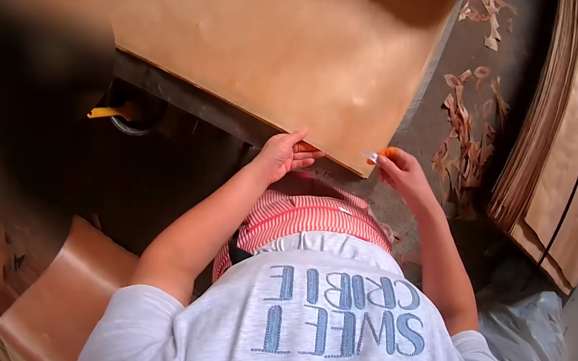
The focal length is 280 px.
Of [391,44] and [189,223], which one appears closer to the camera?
[189,223]

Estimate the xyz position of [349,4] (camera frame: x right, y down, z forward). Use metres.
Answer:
(0.121, -0.340, 0.454)

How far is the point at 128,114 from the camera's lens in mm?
565

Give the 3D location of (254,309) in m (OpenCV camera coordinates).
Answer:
(-0.026, 0.101, 0.201)

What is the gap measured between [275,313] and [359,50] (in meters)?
0.47

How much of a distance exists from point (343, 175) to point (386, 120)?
5.59 inches

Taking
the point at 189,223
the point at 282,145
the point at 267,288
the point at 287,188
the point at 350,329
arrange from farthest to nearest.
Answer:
the point at 287,188 > the point at 282,145 > the point at 189,223 > the point at 267,288 > the point at 350,329

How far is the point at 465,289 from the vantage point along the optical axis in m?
0.35

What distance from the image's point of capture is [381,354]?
17.5 cm

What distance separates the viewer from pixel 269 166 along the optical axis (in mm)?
445

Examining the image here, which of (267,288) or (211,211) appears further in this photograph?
(211,211)

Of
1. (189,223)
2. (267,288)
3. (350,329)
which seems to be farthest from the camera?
(189,223)

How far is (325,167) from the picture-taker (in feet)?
1.81

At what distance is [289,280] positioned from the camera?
22.6 cm

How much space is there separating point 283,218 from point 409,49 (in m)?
0.42

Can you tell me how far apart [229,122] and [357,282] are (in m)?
0.39

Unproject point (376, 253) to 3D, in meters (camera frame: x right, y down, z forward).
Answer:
(0.117, 0.098, 0.352)

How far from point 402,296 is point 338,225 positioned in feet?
0.62

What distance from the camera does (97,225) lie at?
1.35 metres

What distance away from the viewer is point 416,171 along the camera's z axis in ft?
1.35

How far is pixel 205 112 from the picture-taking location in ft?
1.67

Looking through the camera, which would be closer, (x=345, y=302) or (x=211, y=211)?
(x=345, y=302)

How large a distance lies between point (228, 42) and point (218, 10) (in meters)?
0.07
